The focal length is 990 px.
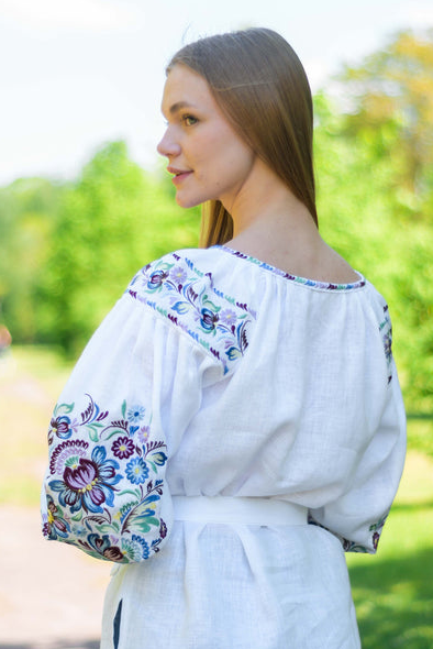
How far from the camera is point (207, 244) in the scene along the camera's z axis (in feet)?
6.29

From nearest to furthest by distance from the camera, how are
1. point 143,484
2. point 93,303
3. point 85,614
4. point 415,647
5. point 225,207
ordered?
point 143,484
point 225,207
point 415,647
point 85,614
point 93,303

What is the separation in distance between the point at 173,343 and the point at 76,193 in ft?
132

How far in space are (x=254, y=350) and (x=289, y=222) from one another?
261 millimetres

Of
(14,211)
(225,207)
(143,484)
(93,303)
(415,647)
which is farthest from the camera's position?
(14,211)

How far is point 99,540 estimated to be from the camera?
1515mm

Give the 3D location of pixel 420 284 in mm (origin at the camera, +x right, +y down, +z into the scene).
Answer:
(2543, -500, 12344)

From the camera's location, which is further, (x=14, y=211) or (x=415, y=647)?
(x=14, y=211)

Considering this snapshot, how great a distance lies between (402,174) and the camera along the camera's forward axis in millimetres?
38563

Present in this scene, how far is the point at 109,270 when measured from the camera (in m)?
36.8

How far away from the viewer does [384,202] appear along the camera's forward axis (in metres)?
18.5

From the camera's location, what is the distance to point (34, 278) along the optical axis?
232 feet

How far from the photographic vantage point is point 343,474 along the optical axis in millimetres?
1664

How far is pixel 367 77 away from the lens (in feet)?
123

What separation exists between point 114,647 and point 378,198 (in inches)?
611

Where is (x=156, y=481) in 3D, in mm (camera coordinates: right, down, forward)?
(-91, 237, 1490)

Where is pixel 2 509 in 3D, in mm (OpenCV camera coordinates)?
(-2409, 2087, 11084)

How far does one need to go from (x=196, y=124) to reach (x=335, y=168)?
1270 centimetres

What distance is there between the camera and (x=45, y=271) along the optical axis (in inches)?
1768

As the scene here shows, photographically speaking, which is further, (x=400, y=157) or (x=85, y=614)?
(x=400, y=157)

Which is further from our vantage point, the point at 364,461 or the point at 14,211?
the point at 14,211

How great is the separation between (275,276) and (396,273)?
11.5 metres

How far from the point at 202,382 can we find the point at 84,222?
38156mm
